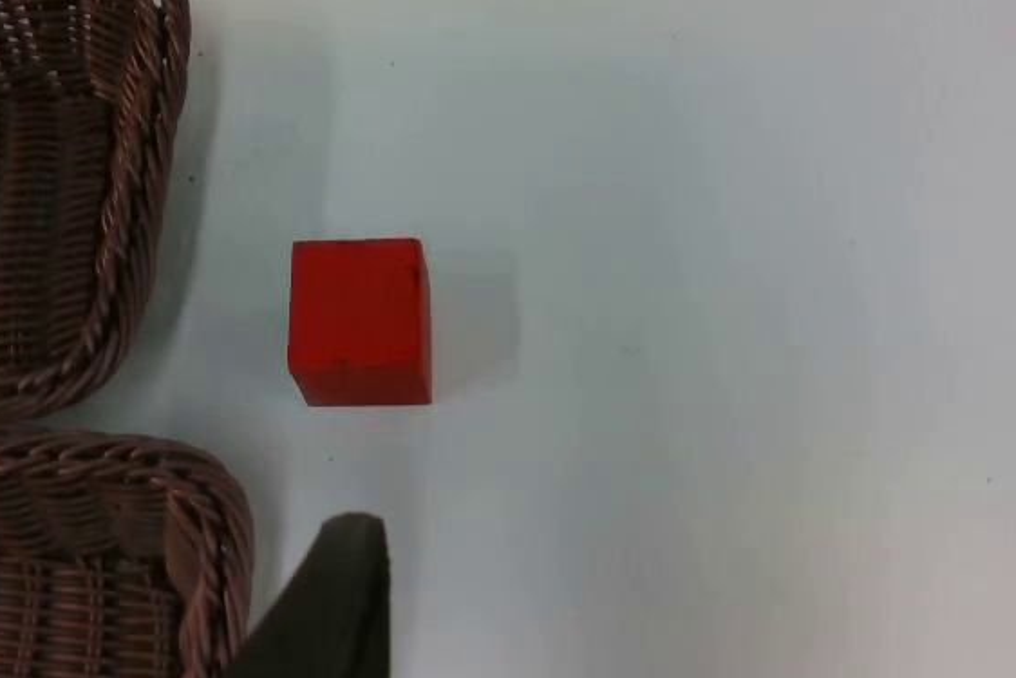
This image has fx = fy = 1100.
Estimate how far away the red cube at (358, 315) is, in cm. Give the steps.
Actual size: about 6.3 cm
Edge pixels: (358, 241), (358, 404)
Apparent size = 404 - 241 = 163 px
Distance = focal length * actual size / apparent size = 1100 * 6.3 / 163 = 42.5 cm
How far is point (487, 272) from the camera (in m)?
0.450
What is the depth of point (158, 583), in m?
0.391
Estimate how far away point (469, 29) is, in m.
0.499
